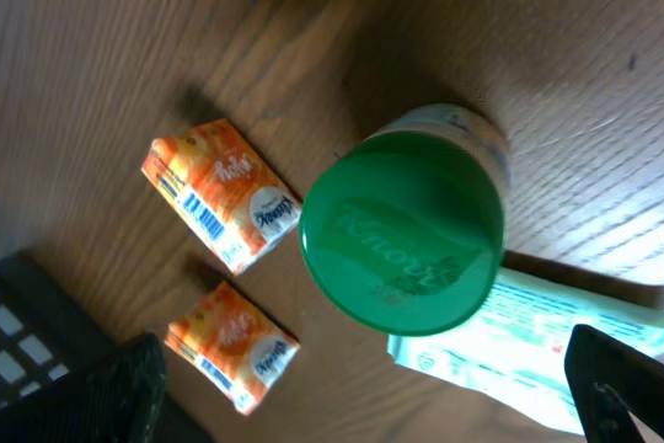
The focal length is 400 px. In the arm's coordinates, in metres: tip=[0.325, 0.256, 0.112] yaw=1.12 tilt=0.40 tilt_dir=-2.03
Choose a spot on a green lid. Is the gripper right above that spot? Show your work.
Green lid: at (403, 213)
Spot straight below the gripper: (405, 283)
Offset right in the picture ≈ -0.001 m
Offset up in the picture ≈ 0.024 m
Picture right, in the arm's axes = (cos(yaw), sin(yaw)) = (cos(1.12), sin(1.12)) = (0.436, 0.900)
Picture up, in the arm's axes = (-sin(yaw), cos(yaw)) = (-0.900, 0.436)
Move = offset right × picture right + offset up × picture up = -0.001 × (0.436, 0.900) + 0.024 × (-0.900, 0.436) = (-0.022, 0.010) m
Target = tip + move = (0.325, 0.256) + (-0.022, 0.010) = (0.303, 0.266) m
Length of the move = √((-0.022)² + 0.010²) = 0.024 m
Lined up (within 0.02 m)? 0.024 ≥ 0.02, so no
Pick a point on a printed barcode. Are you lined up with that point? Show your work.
Printed barcode: at (193, 204)
Spot straight below the gripper: (405, 283)
Offset right in the picture ≈ -0.120 m
Offset up in the picture ≈ -0.005 m (measured parallel to the ground, though from here the point appears above the landing spot)
Picture right, in the arm's axes = (cos(yaw), sin(yaw)) = (cos(1.12), sin(1.12)) = (0.436, 0.900)
Picture up, in the arm's axes = (-sin(yaw), cos(yaw)) = (-0.900, 0.436)
Move = offset right × picture right + offset up × picture up = -0.120 × (0.436, 0.900) + (-0.005) × (-0.900, 0.436) = (-0.048, -0.110) m
Target = tip + move = (0.325, 0.256) + (-0.048, -0.110) = (0.277, 0.146) m
Length of the move = √((-0.048)² + (-0.110)²) = 0.120 m
Lined up (within 0.02 m)? 0.120 ≥ 0.02, so no
